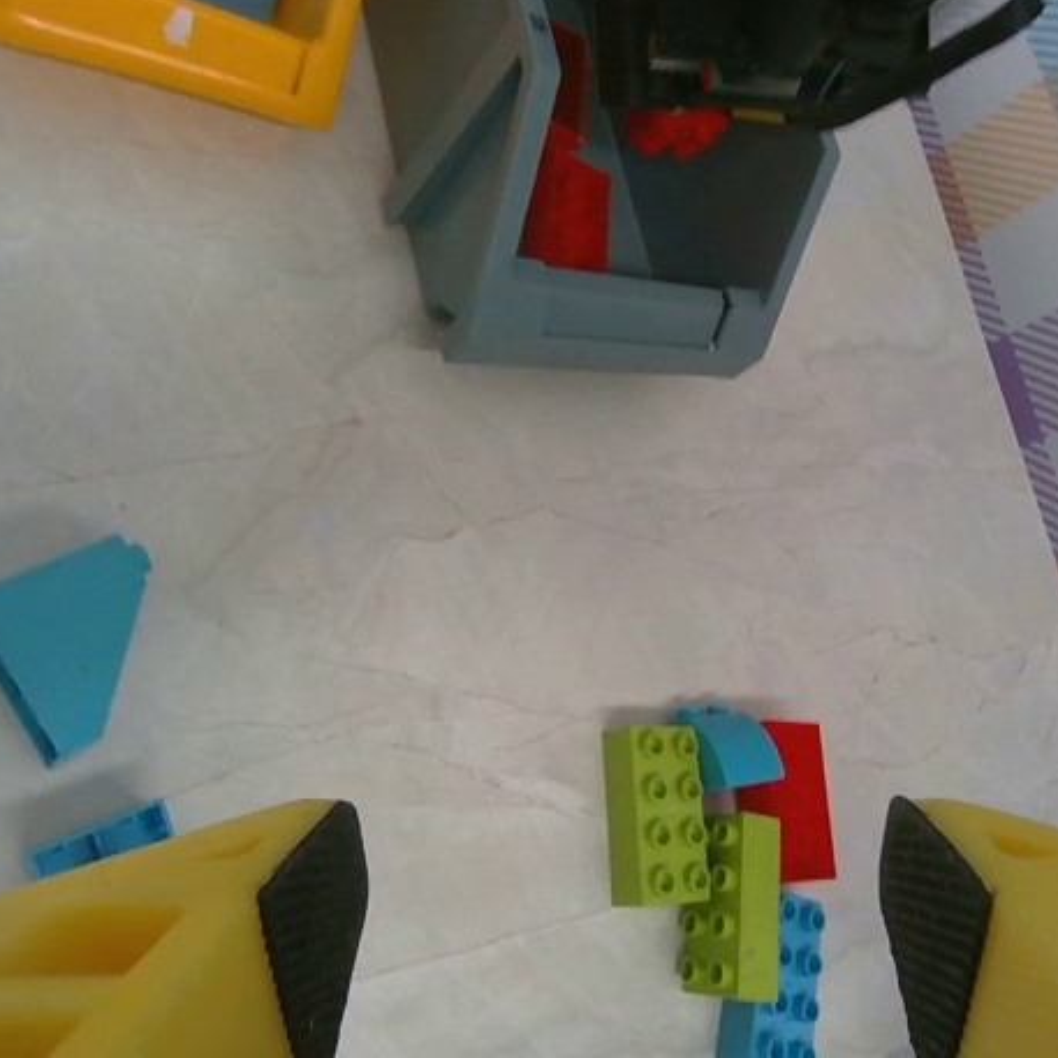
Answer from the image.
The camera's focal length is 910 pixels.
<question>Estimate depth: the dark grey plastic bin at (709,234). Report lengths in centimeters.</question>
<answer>The range from the camera to the dark grey plastic bin at (709,234) is 42.2 centimeters.</answer>
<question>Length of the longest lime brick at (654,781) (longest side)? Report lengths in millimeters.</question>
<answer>The physical length of the longest lime brick at (654,781) comes to roughly 61 millimeters.</answer>
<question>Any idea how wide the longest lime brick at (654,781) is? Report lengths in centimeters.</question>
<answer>The estimated width of the longest lime brick at (654,781) is 3.6 centimeters.</answer>
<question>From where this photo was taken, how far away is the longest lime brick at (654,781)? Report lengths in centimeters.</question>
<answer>From the viewpoint of this photo, the longest lime brick at (654,781) is 33.3 centimeters away.</answer>
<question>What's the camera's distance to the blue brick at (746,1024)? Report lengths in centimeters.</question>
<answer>The estimated depth of the blue brick at (746,1024) from the camera is 33.2 centimeters.</answer>
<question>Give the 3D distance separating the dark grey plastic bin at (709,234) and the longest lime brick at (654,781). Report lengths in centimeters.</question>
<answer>A straight line from the dark grey plastic bin at (709,234) to the longest lime brick at (654,781) would be 24.6 centimeters long.</answer>
